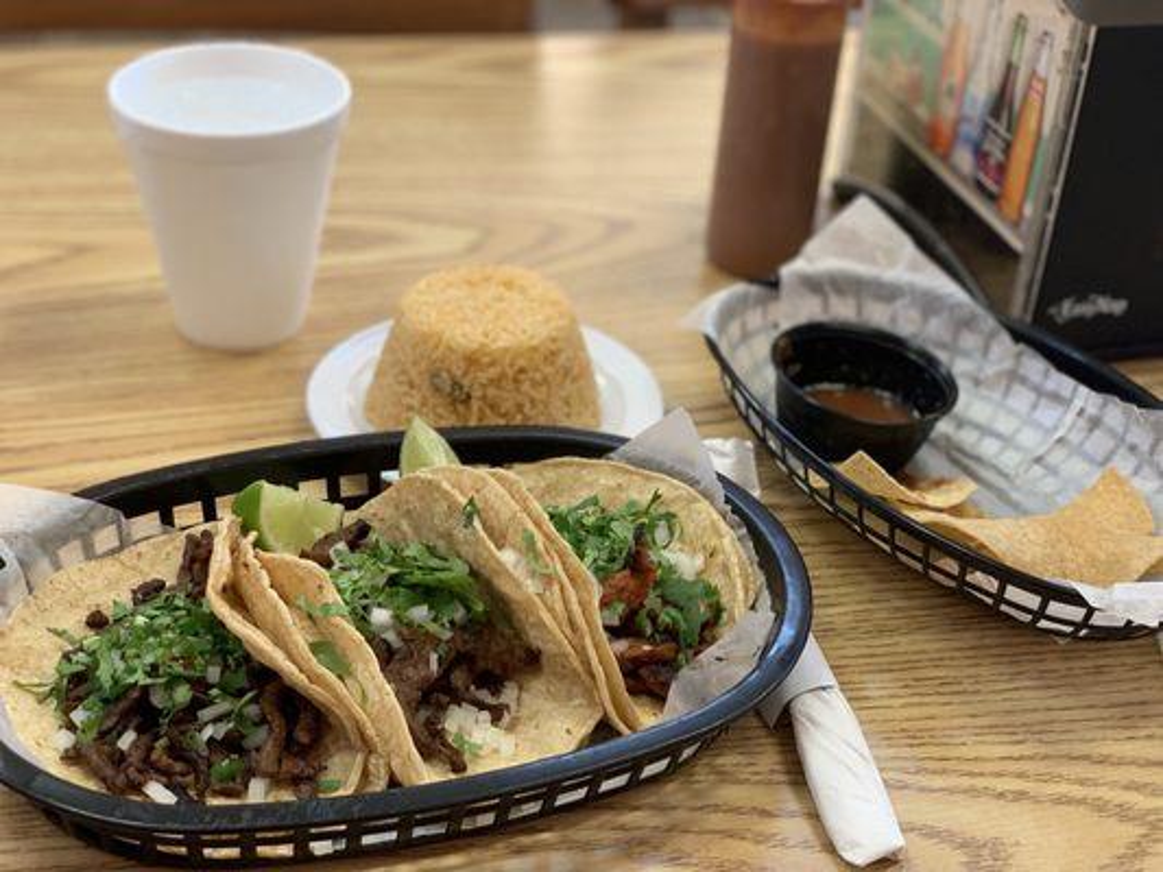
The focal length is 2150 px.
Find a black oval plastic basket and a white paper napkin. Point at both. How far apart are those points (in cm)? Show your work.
Black oval plastic basket: at (908, 533), depth ≈ 71.1 cm
White paper napkin: at (823, 727), depth ≈ 66.4 cm
Offset across the image ≈ 6.7 cm
Depth offset = 71.1 - 66.4 = 4.7 cm
Total distance = √(offset across the image² + depth offset²) = √(6.7² + 4.7²) = 8.2 cm
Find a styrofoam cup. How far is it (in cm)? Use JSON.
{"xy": [234, 179], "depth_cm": 78.6}
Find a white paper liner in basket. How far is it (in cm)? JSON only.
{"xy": [993, 382], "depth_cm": 81.9}
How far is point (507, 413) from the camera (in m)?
0.780
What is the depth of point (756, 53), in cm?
86.8
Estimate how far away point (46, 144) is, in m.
0.983
